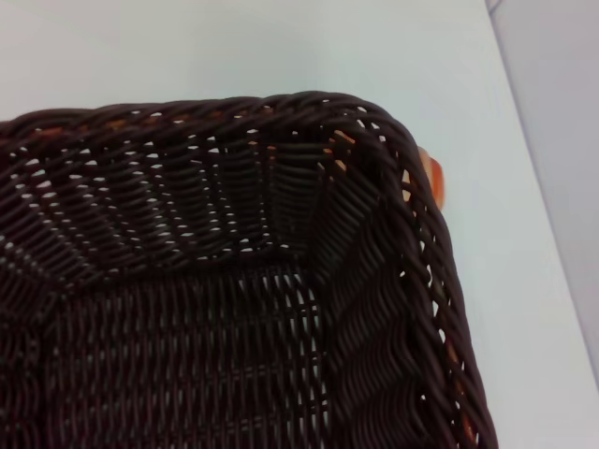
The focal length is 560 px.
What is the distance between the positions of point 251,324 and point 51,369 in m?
0.12

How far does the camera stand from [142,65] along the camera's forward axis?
1.361 feet

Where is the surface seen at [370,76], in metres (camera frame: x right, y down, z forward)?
(0.054, -0.126, 0.476)

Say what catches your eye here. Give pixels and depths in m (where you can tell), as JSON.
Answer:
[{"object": "bread", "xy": [432, 179]}, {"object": "basket", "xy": [235, 282], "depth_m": 0.367}]

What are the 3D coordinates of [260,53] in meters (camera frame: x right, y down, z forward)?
(-0.036, -0.136, 0.448)

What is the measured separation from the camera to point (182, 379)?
33.5 cm

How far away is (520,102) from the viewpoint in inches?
20.34

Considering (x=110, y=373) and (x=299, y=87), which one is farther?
(x=299, y=87)

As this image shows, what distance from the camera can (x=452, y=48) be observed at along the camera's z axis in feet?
1.74

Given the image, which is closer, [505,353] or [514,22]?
[505,353]

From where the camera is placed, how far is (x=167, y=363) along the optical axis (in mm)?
337

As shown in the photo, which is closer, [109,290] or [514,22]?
[109,290]

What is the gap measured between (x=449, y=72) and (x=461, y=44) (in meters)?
0.04

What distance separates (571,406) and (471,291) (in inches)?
4.33

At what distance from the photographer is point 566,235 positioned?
0.47 metres

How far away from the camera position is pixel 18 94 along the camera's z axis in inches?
14.85

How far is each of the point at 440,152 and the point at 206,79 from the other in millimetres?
196

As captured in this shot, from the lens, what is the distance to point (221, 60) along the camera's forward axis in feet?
1.42
